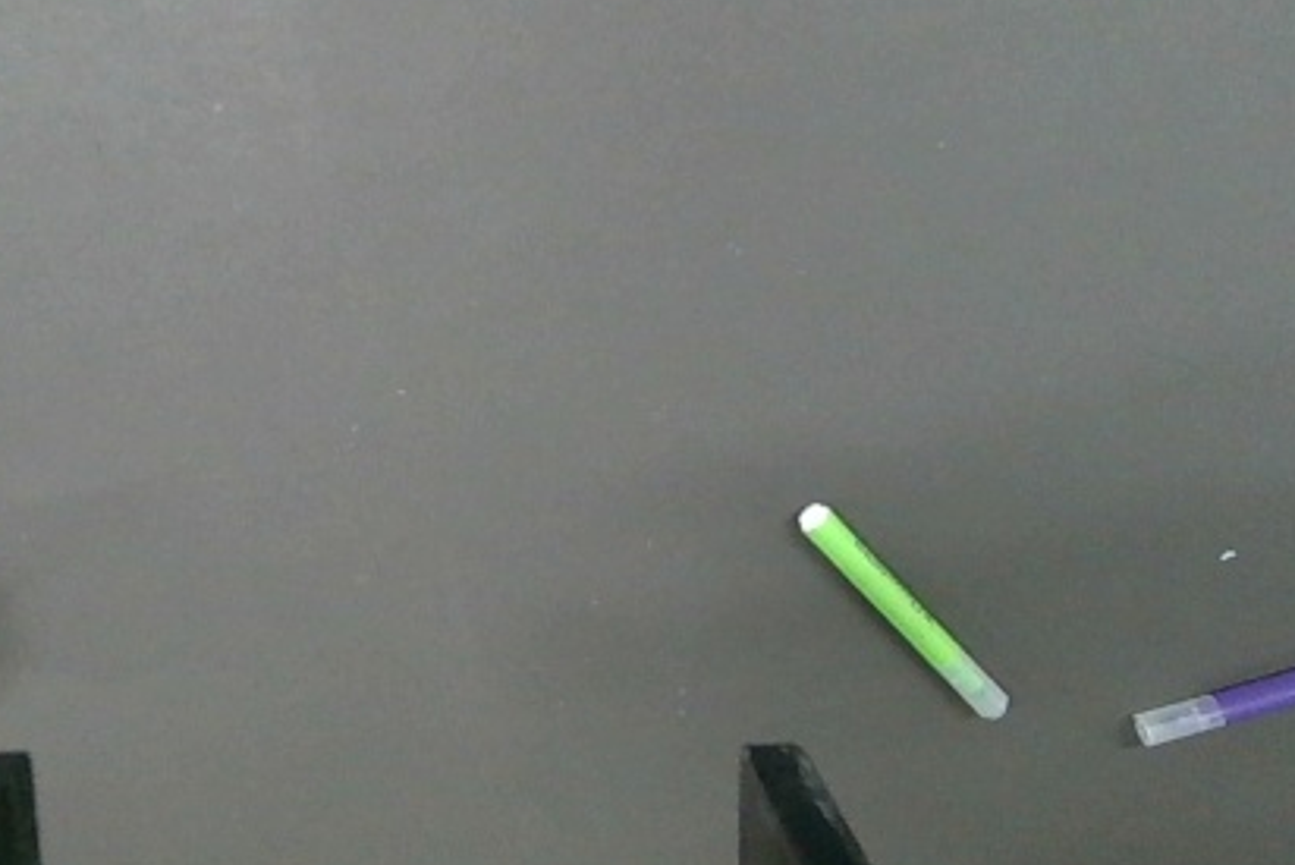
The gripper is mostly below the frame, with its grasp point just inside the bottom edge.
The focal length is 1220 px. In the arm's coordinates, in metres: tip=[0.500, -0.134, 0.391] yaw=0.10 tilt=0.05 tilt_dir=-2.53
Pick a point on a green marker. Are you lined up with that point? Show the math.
Green marker: pixel (818, 523)
Going straight down, the gripper lands at: (488, 404)
Error right in the picture ≈ 0.147 m
Error up in the picture ≈ -0.055 m
Picture right, in the arm's axes = (cos(yaw), sin(yaw)) = (cos(0.10), sin(0.10)) = (0.995, 0.100)
Picture up, in the arm's axes = (-sin(yaw), cos(yaw)) = (-0.100, 0.995)
Move = error right · picture right + error up · picture up = 0.147 · (0.995, 0.100) + (-0.055) · (-0.100, 0.995) = (0.152, -0.040) m
Goal = tip + move = (0.500, -0.134) + (0.152, -0.040) = (0.652, -0.174) m
Length of the move = √(0.152² + (-0.040)²) = 0.157 m
Lined up (within 0.02 m)? 0.157 ≥ 0.02, so no
